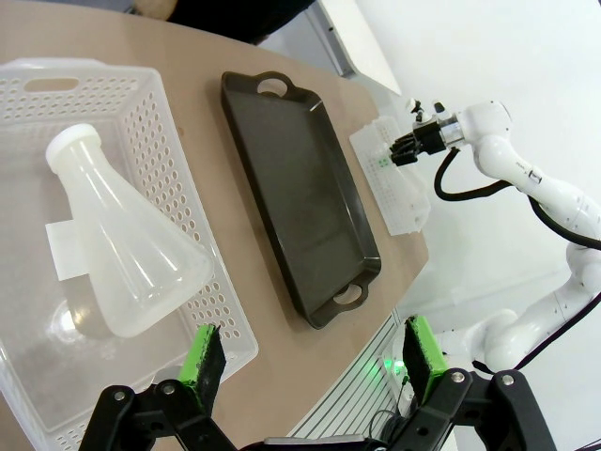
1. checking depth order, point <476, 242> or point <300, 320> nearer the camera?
Point <300, 320>
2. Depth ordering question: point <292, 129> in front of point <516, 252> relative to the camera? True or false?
True
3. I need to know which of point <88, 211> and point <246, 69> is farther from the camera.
Point <246, 69>
